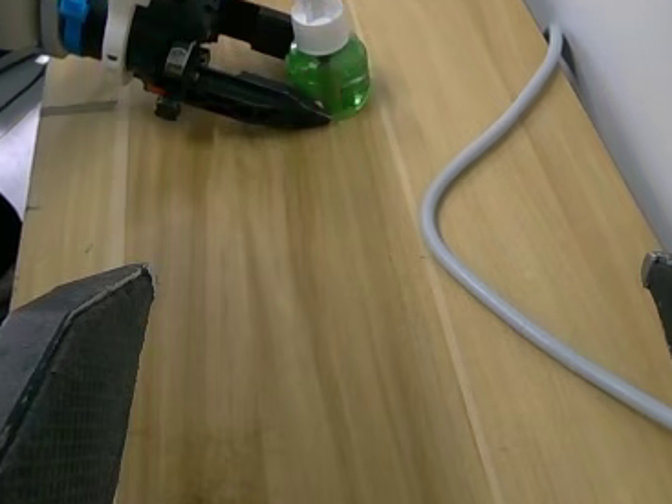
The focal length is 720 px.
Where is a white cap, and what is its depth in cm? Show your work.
Location: (319, 15)
Endpoints: (292, 13), (341, 5)
Span in the image = √((341 - 292)² + (13 - 5)²) = 50 px
True span ≈ 2.5 cm
Distance from the camera = focal length × true span / span in the image = 720 × 2.5 / 50 = 36.0 cm
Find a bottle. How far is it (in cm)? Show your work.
Location: (328, 70)
Endpoints: (294, 1), (352, 113)
Span in the image = √((352 - 294)² + (113 - 1)²) = 126 px
True span ≈ 6.5 cm
Distance from the camera = focal length × true span / span in the image = 720 × 6.5 / 126 = 37.1 cm
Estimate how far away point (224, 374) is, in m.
0.294
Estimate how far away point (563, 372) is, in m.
0.281
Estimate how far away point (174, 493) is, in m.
0.266
